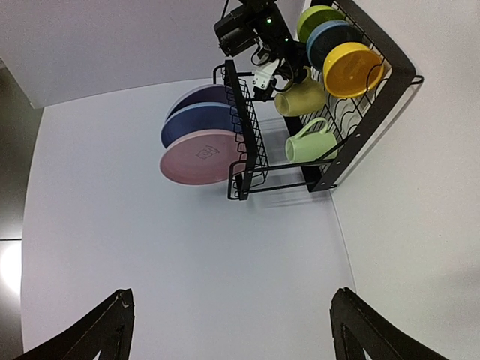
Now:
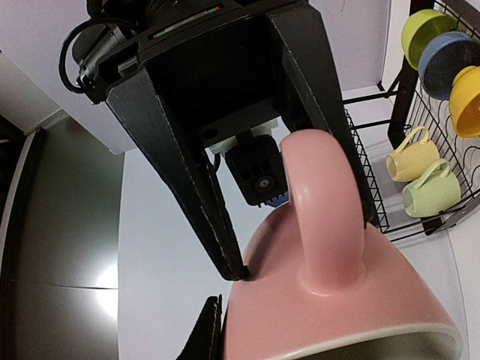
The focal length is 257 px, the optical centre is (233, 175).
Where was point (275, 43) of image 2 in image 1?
moved
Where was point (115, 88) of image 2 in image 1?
moved
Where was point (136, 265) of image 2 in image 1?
[43, 212]
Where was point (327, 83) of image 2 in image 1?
moved
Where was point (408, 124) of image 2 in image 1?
hidden
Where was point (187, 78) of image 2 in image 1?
out of view
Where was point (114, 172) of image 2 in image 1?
[31, 125]
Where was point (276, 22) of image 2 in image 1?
moved
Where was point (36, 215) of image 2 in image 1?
out of view
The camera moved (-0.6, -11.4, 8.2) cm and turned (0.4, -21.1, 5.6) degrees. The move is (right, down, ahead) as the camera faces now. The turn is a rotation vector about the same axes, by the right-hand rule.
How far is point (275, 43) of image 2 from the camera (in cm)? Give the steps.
Match in image 1: it moved, so can't triangulate
Depth by eye ~ 8.9 cm
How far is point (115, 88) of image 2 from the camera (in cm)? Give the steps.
Match in image 1: it moved, so can't triangulate
Depth by eye ~ 8.6 cm
